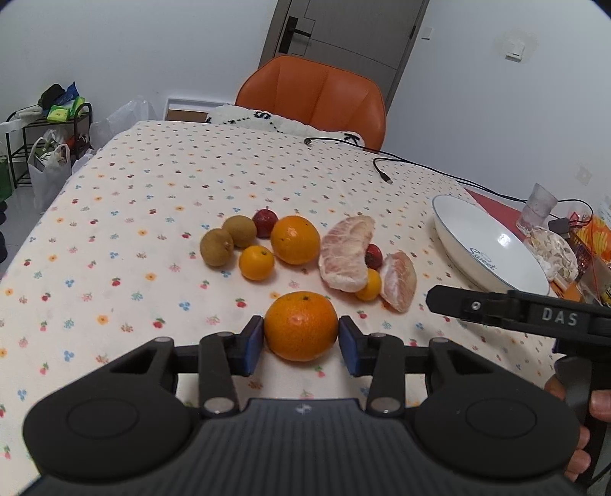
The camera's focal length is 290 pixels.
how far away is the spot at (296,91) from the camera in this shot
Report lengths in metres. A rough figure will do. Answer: ~0.81 metres.
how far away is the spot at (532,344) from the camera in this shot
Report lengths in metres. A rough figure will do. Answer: ~0.23 metres.
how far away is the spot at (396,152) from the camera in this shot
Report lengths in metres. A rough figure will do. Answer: ~1.58 metres.
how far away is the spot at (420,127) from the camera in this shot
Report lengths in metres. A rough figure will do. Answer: ~1.38 metres.
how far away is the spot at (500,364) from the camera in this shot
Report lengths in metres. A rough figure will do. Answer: ~0.20 metres.
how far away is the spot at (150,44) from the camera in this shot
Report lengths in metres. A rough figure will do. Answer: ~1.07 metres.
